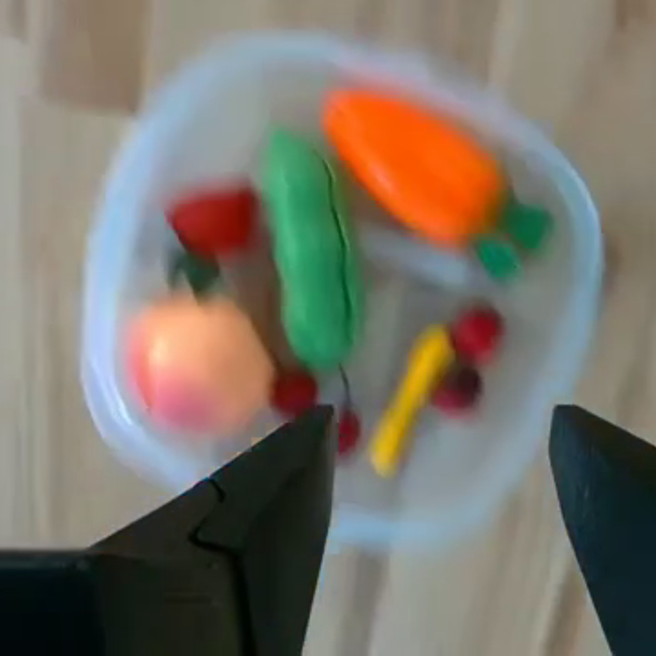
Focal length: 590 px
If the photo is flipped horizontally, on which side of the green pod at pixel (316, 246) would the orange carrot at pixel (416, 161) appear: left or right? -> left
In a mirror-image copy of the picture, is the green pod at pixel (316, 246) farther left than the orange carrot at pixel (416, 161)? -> no
